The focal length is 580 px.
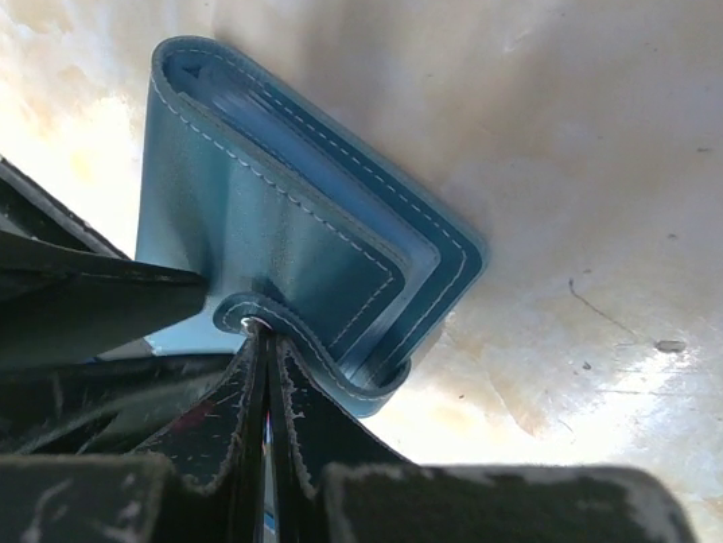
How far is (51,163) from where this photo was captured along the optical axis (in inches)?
7.83

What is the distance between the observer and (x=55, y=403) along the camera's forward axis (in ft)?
0.312

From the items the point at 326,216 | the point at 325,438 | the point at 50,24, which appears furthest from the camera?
the point at 50,24

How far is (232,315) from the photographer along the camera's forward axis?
14.4 cm

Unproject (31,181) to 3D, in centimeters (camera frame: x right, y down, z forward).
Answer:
(-14.0, -3.8, 23.1)

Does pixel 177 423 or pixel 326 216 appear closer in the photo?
pixel 177 423

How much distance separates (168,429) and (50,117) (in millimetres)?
144

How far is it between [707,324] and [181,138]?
105 millimetres

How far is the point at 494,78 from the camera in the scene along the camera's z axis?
3.81 inches

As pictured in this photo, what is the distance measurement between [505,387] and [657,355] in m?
0.034

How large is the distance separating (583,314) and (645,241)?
0.019 m

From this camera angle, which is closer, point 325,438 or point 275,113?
point 325,438

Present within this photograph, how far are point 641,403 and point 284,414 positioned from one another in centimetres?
7.0

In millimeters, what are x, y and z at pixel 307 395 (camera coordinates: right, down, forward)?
(-10, 21, 101)

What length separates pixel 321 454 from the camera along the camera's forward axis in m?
0.076

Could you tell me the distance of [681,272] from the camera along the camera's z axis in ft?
0.325

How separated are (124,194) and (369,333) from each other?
4.03 inches

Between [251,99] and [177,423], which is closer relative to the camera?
[177,423]

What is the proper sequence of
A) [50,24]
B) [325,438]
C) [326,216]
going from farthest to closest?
[50,24]
[326,216]
[325,438]

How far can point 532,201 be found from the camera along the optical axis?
0.106m

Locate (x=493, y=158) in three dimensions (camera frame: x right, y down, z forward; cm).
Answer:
(2.3, -2.0, 10.5)

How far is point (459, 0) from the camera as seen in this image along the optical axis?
9.3 centimetres

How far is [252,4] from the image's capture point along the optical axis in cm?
11.3
